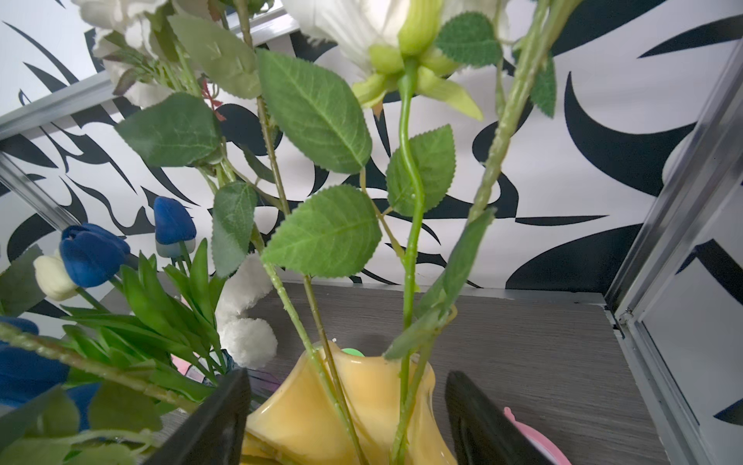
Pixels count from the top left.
What's the left-right separation from the fingertips to the yellow vase located at <298, 422>? -> 41 mm left.
In which lateral direction, left or right, does the blue tulip located at <94, 252> sit relative to the gripper? -> Left.
